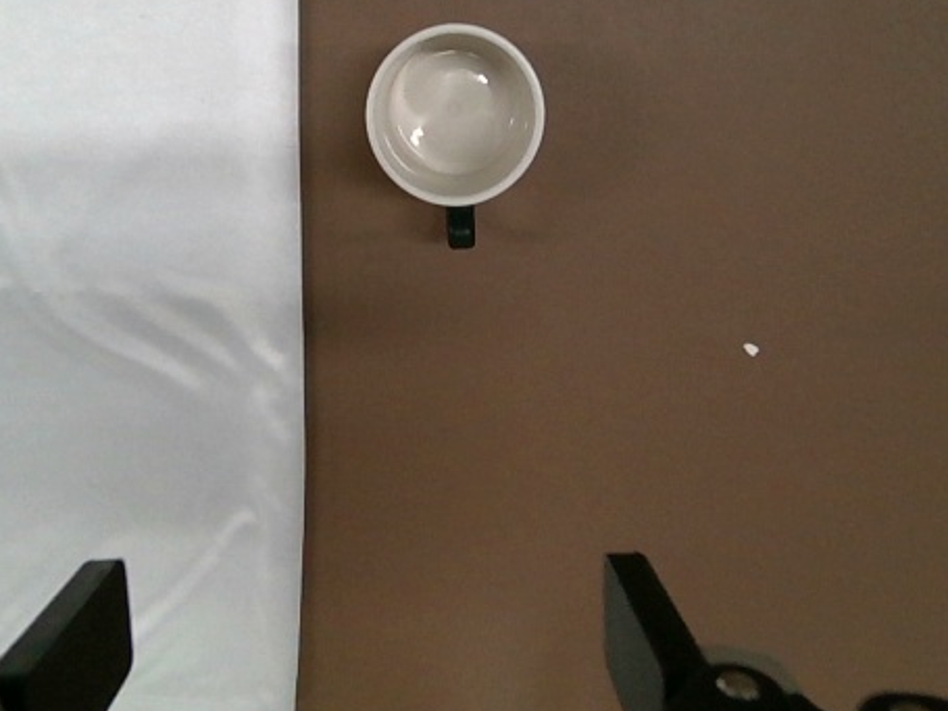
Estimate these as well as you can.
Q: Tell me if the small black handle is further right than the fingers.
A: yes
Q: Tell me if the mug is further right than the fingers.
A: yes
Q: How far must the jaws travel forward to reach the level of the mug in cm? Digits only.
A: 36.1
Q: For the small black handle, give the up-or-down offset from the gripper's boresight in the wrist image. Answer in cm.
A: 5.5 up
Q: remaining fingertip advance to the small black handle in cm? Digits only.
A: 31.4
